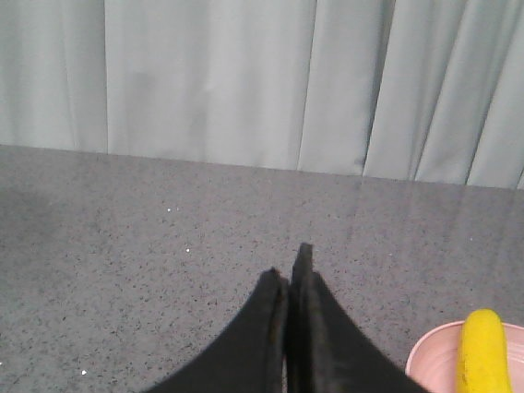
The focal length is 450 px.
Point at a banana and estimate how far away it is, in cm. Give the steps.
Pixel: (484, 369)
Opposite edges: (457, 391), (509, 375)
Apparent size = sqrt((509 - 457)**2 + (391 - 375)**2) = 54 px
Real size ~ 4.1 cm
Distance from the camera = focal length * real size / apparent size = 450 * 4.1 / 54 = 34.2 cm
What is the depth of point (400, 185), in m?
0.777
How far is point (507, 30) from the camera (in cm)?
71.4
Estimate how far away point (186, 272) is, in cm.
48.7
